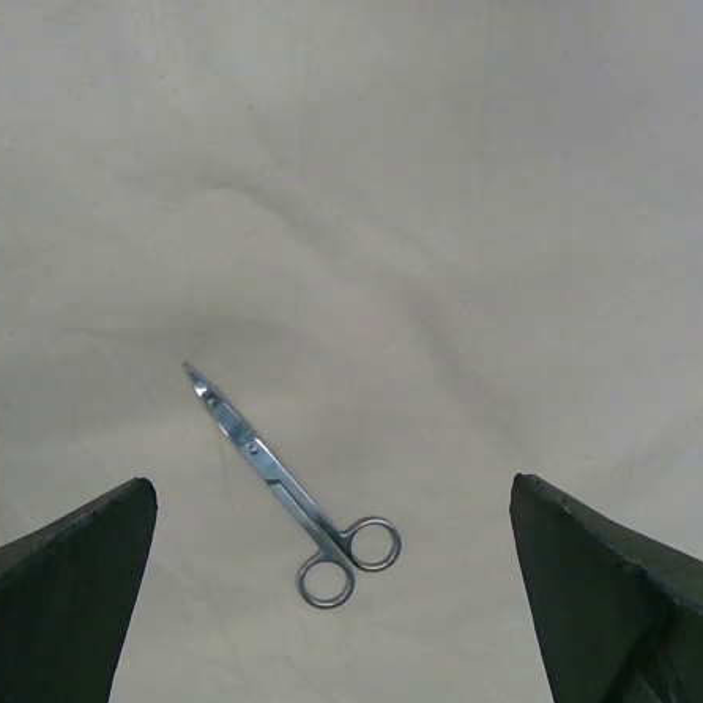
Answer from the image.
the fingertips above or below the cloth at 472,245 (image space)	Below
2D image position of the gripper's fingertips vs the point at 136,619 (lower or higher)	Higher
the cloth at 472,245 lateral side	Right
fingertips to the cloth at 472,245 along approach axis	6.0 inches
